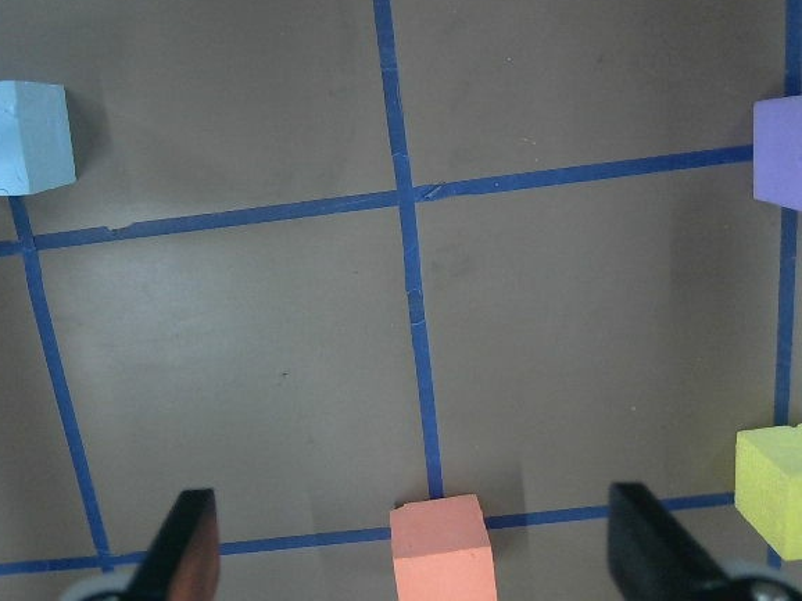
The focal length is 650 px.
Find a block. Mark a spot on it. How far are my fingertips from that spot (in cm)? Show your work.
Where the fingertips would meet: pixel (408, 500), depth ~ 16.0 cm
Block: pixel (443, 555), depth ~ 39.3 cm
Forward = object depth - fingertip depth = 39.3 - 16.0 = 23.3 cm
Right of the fingertips ~ 3.8 cm
Down from the fingertips ~ 11.8 cm
Distance = sqrt(forward**2 + right**2 + down**2) = sqrt(23.3**2 + 3.8**2 + 11.8**2) = 26.4 cm
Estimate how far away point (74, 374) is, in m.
0.436
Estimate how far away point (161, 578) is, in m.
0.111
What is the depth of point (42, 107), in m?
0.362
